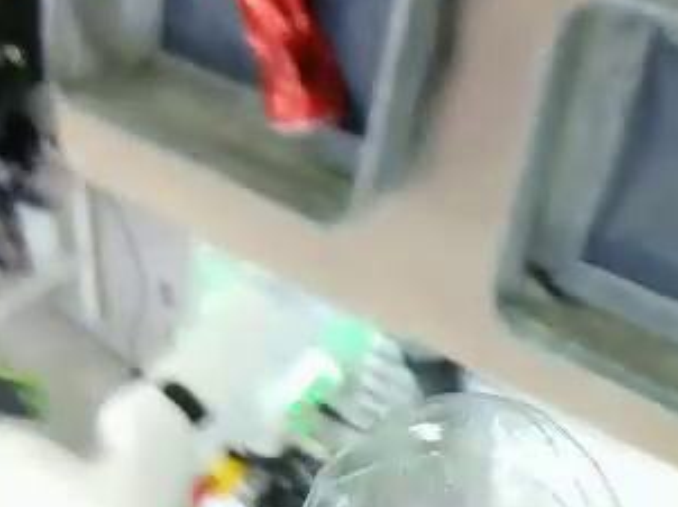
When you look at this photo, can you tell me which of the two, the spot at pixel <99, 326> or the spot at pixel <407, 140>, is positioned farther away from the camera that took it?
spot at pixel <99, 326>
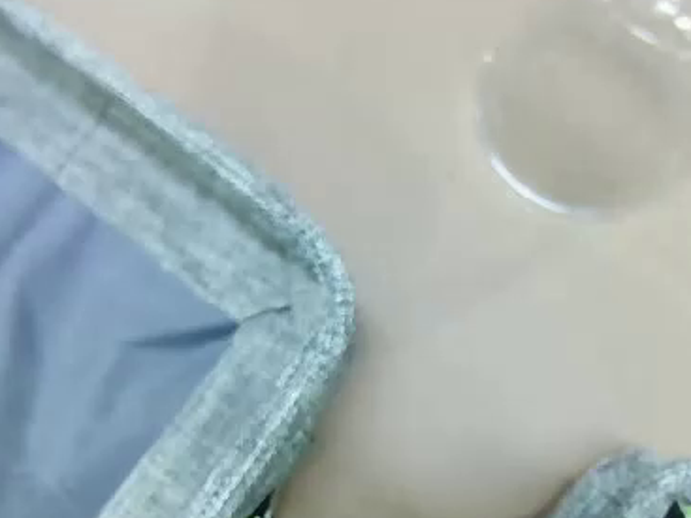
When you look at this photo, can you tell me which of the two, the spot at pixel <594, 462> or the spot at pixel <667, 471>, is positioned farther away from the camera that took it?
spot at pixel <594, 462>
